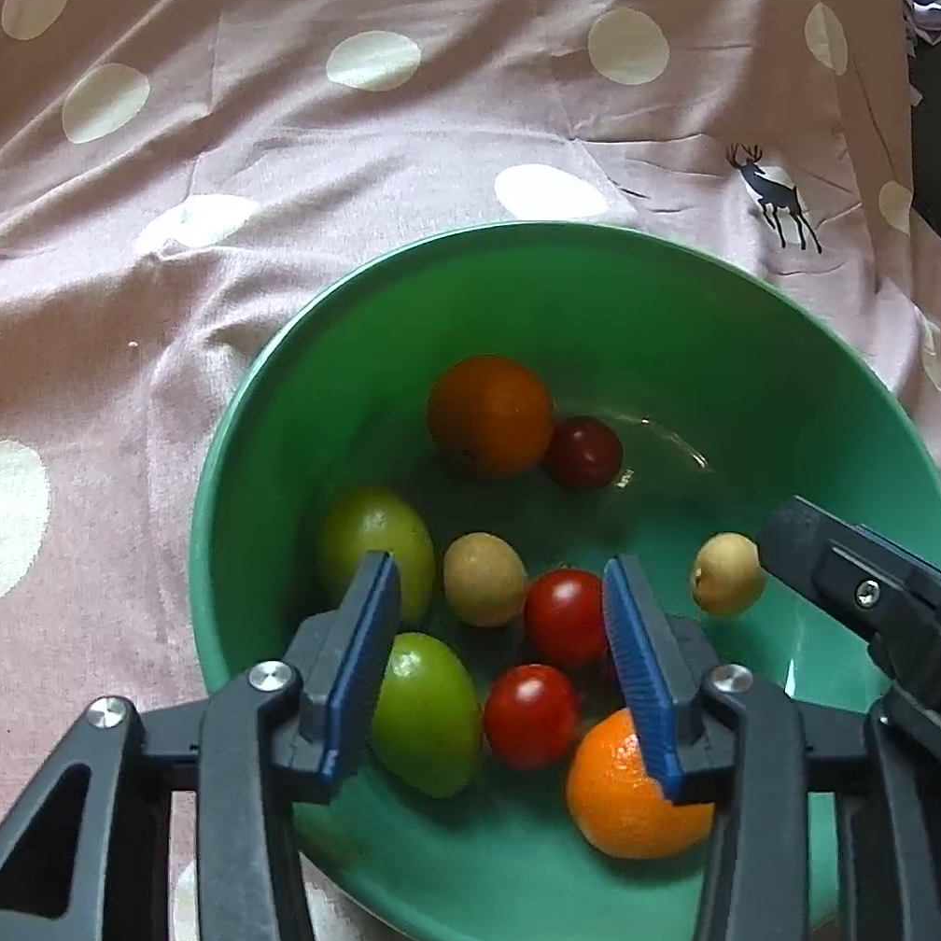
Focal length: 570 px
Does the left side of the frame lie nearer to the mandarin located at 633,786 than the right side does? No.
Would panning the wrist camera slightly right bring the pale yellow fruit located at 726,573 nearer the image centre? Yes.
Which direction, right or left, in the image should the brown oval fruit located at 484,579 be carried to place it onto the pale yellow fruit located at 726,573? Right.
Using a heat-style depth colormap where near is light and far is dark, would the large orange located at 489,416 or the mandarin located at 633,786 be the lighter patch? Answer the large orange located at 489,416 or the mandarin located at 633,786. The mandarin.
